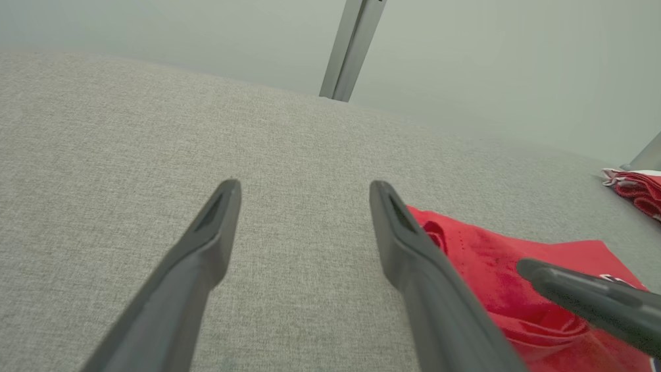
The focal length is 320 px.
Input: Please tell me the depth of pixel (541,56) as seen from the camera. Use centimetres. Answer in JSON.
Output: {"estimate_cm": 77.3}
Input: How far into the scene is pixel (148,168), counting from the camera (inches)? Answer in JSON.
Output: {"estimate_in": 9.0}
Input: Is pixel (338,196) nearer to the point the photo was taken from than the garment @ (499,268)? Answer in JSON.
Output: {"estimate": false}
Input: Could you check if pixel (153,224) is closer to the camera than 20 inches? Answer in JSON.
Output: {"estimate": true}
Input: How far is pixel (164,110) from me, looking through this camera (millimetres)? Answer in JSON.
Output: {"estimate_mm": 293}
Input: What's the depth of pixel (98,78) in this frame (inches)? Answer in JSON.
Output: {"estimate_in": 12.2}
